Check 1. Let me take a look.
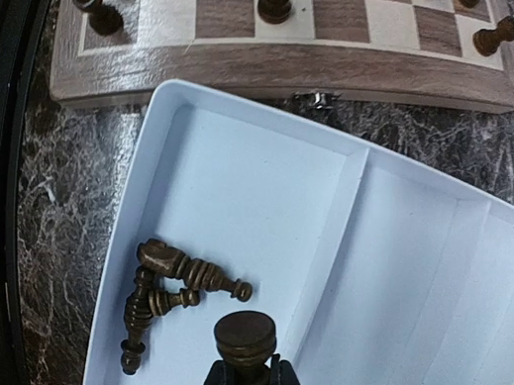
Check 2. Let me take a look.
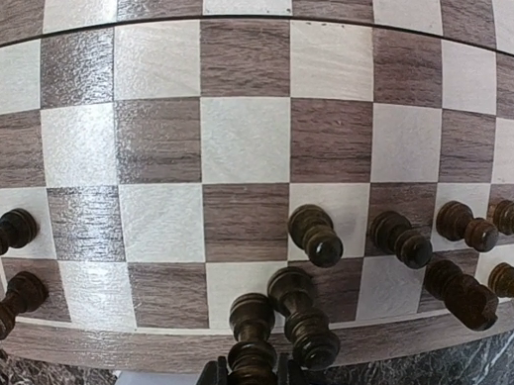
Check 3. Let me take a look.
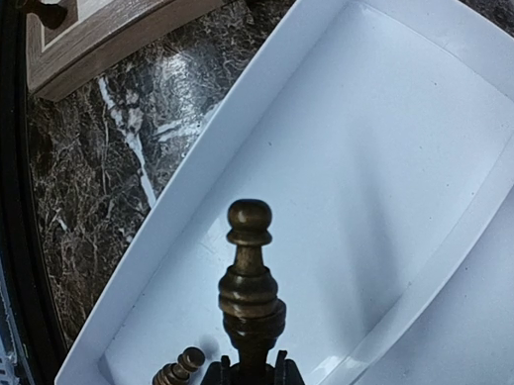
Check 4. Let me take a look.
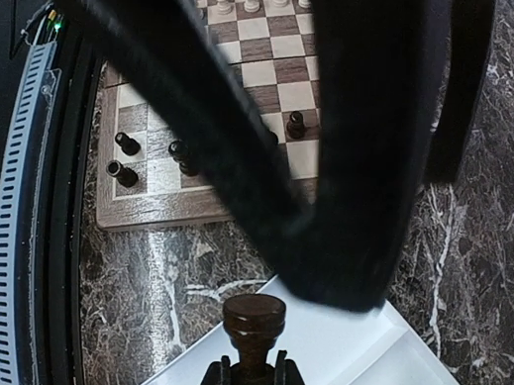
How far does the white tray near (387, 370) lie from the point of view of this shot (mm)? 249 mm.
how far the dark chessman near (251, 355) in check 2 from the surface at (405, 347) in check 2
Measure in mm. 92 mm or so.
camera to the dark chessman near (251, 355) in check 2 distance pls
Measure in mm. Its depth is about 88 mm.
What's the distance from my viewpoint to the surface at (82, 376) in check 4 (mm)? About 264 mm.
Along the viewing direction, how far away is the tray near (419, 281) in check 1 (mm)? I'd say 188 mm.
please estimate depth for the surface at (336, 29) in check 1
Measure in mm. Roughly 161 mm from the viewpoint.
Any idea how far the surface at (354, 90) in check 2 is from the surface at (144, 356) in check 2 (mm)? Straight line: 137 mm.
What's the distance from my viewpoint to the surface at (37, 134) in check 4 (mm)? About 332 mm.
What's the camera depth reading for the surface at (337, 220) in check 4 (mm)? About 45 mm from the camera.
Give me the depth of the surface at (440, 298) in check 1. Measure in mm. About 188 mm.
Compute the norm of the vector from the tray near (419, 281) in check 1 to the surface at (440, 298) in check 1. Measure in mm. Close to 22 mm.
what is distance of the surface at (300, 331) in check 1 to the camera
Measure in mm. 177 mm.
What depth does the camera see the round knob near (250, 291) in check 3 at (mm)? The round knob near (250, 291) in check 3 sits about 76 mm away.
